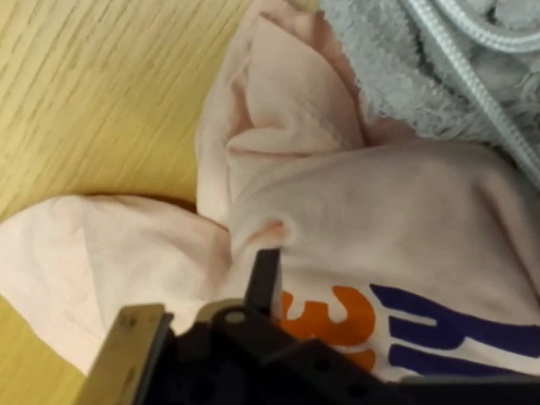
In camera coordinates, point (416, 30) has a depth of 0.16 m.
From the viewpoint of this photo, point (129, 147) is 0.23 m away.
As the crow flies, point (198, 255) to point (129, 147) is 0.06 m.
